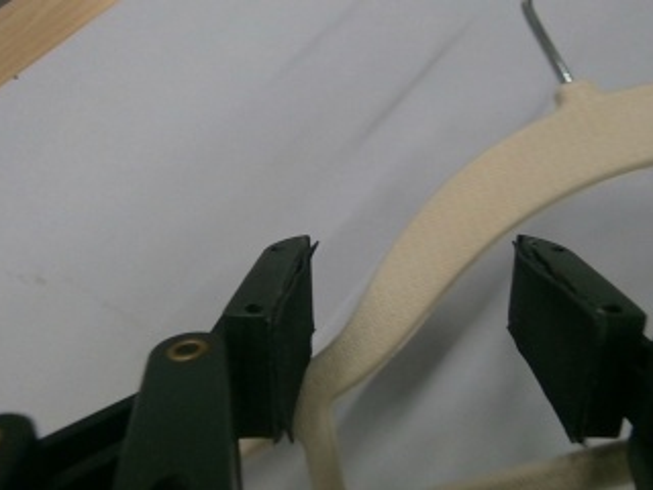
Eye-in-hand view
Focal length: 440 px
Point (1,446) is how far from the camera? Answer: 5.4 centimeters.
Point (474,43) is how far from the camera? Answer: 17.5 centimeters.
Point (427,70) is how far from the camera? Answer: 17.3 centimeters.
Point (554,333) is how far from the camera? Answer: 7.7 centimeters.
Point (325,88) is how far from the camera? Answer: 17.7 centimeters.
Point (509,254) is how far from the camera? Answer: 13.3 centimeters.
